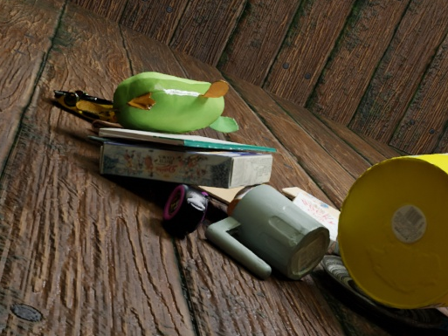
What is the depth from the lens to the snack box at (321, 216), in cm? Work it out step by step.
Opposite edges: (296, 193), (337, 252)
Actual size across the view: about 11.3 cm
Size in the image = sqrt((337 - 296)^2 + (252 - 193)^2) = 72 px
Focal length: about 800 px
Depth = focal length * actual size / size in the image = 800 * 11.3 / 72 = 125.6 cm
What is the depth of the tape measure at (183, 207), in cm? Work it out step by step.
Opposite edges: (193, 187), (175, 236)
Actual size across the view: about 6.4 cm
Size in the image = sqrt((193 - 175)^2 + (236 - 187)^2) = 52 px
Depth = focal length * actual size / size in the image = 800 * 6.4 / 52 = 98.5 cm
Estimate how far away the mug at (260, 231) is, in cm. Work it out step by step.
Opposite edges: (229, 203), (315, 267)
Actual size across the view: about 13.3 cm
Size in the image = sqrt((315 - 229)^2 + (267 - 203)^2) = 107 px
Depth = focal length * actual size / size in the image = 800 * 13.3 / 107 = 99.4 cm
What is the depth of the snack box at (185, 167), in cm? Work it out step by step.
Opposite edges: (99, 159), (271, 173)
Actual size across the view: about 23.5 cm
Size in the image = sqrt((271 - 99)^2 + (173 - 159)^2) = 173 px
Depth = focal length * actual size / size in the image = 800 * 23.5 / 173 = 108.7 cm
